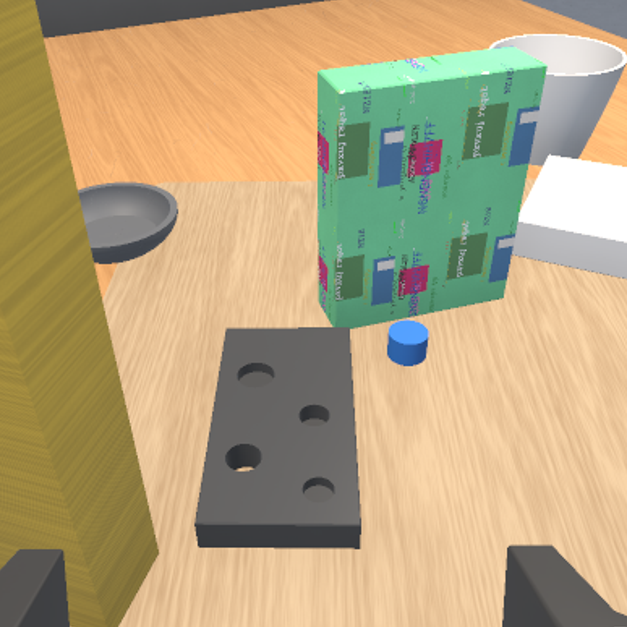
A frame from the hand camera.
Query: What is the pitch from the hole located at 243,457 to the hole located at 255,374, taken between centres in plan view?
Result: 5 cm.
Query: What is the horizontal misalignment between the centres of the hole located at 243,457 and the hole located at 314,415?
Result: 4 cm.
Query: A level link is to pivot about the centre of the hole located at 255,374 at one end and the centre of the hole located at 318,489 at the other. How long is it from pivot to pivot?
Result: 7 cm.
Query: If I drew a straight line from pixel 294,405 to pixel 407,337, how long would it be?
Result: 7 cm.
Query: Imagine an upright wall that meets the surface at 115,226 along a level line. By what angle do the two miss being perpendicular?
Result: 0°.
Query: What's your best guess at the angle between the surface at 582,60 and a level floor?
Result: 79°.
